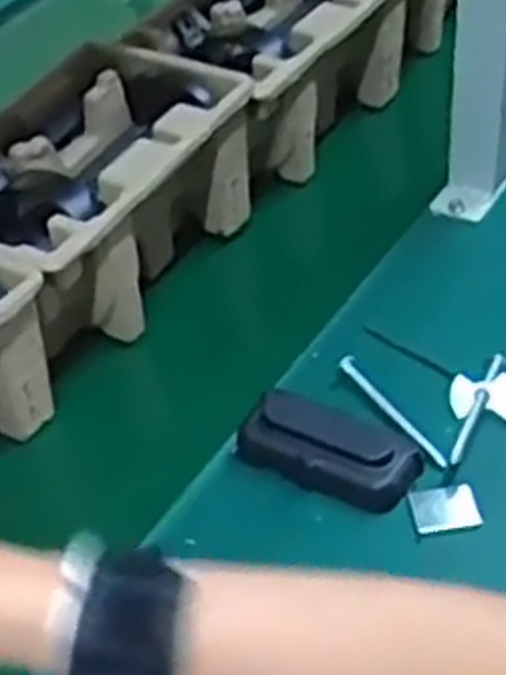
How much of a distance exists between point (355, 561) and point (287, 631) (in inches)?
11.72

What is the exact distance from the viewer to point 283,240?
0.915 m

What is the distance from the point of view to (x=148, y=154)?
73.7 cm

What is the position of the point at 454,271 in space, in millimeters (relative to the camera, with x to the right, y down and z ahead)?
(143, -46, 810)

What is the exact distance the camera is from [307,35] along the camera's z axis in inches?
34.63

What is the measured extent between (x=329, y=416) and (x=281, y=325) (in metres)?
0.213

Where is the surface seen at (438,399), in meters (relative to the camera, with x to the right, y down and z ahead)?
(0.114, 0.038, 0.696)

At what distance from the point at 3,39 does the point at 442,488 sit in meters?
1.720

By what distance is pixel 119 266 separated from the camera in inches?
29.29

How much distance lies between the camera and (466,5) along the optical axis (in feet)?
2.657

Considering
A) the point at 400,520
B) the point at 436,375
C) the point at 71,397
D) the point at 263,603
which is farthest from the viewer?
the point at 71,397

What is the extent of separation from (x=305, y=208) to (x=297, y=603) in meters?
0.608

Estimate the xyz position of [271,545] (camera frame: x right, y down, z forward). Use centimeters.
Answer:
(1.0, 12.1, 65.6)

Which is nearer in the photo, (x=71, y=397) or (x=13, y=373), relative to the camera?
(x=13, y=373)

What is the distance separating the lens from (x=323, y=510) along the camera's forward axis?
2.146 ft

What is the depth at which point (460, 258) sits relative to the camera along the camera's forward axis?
82.1cm

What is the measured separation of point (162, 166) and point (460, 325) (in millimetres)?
216

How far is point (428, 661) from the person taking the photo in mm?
346

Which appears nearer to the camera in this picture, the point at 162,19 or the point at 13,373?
the point at 13,373

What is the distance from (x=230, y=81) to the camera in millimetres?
817

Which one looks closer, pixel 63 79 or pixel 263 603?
pixel 263 603

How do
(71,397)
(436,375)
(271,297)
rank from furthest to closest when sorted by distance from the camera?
(271,297), (71,397), (436,375)

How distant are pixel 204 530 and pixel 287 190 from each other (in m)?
0.348
